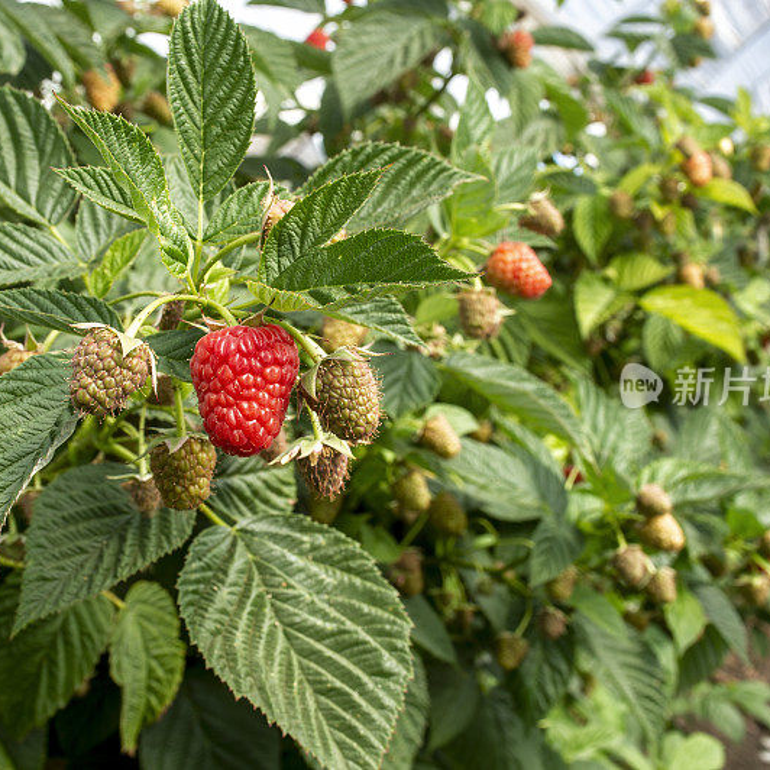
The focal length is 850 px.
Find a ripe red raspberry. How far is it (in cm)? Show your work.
Position in the image: (243, 385)
Endpoints: (236, 453), (251, 327)
Span in pixels = sqrt((251 - 236)^2 + (453 - 327)^2) = 127 px
Real span: about 2.6 cm
Depth = focal length * real span / span in pixels = 850 * 2.6 / 127 = 17.4 cm
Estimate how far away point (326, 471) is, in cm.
20.2
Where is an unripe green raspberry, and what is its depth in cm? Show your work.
Position in the image: (106, 372)
Endpoints: (83, 411), (120, 342)
Span in pixels = sqrt((120 - 83)^2 + (411 - 342)^2) = 78 px
Real span: about 1.6 cm
Depth = focal length * real span / span in pixels = 850 * 1.6 / 78 = 17.4 cm
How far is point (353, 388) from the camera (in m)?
0.184
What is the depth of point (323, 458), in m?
0.202
